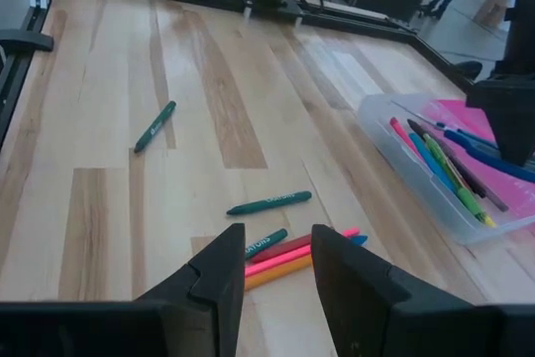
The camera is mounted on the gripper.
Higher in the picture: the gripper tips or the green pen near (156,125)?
The green pen near (156,125) is higher in the picture.
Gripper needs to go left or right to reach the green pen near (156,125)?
Easy: left.
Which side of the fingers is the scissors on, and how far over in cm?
Looks like 23.1 centimetres right.
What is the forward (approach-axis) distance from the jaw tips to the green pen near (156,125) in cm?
Approx. 22.2 centimetres.
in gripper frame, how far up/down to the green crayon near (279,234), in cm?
Go 8.1 centimetres down.
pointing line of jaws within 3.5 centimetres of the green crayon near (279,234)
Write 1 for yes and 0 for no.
0
